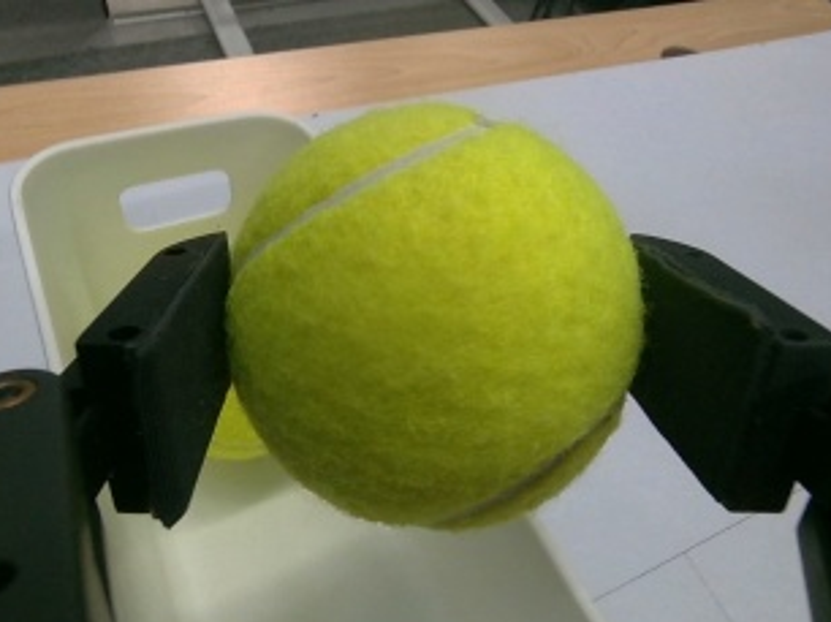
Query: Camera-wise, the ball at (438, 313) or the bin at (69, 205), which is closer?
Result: The ball
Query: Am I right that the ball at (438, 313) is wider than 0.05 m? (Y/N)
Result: Y
